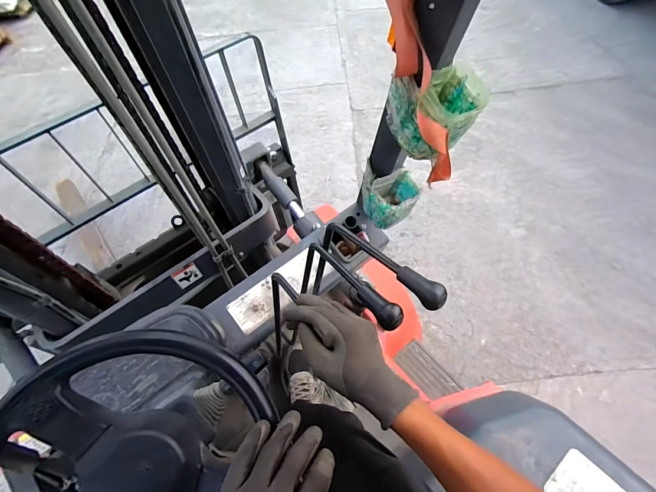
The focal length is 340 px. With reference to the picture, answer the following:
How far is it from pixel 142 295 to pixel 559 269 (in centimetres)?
218.2

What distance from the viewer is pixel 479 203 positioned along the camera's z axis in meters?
2.291

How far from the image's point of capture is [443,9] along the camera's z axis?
0.388m

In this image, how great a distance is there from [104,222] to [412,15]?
2280 mm

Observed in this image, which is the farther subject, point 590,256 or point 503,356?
point 590,256

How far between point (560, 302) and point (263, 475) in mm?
2116

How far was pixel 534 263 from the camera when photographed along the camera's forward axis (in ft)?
6.800

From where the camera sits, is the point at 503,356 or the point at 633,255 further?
the point at 633,255

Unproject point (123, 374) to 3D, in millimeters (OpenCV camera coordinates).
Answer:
(-322, 203, 540)

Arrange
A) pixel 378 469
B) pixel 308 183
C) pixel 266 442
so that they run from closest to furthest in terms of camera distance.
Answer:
1. pixel 266 442
2. pixel 378 469
3. pixel 308 183

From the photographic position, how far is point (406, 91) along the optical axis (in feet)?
1.543

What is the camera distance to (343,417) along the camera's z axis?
22.76 inches

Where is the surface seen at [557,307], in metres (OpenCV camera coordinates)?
(1.281, 0.341, 1.914)

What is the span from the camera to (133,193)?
128.0cm

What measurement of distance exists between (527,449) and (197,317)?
0.714 metres

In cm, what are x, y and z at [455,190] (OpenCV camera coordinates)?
(87.3, -37.7, 234.0)

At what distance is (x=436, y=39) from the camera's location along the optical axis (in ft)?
1.370

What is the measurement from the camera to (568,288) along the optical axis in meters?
1.962

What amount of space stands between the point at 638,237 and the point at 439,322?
1.343 meters

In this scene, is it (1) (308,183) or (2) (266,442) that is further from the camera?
(1) (308,183)

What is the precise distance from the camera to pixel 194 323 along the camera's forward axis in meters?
0.575

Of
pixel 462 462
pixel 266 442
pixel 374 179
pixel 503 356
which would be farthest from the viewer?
pixel 503 356

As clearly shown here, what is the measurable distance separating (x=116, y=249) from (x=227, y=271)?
1.537 m
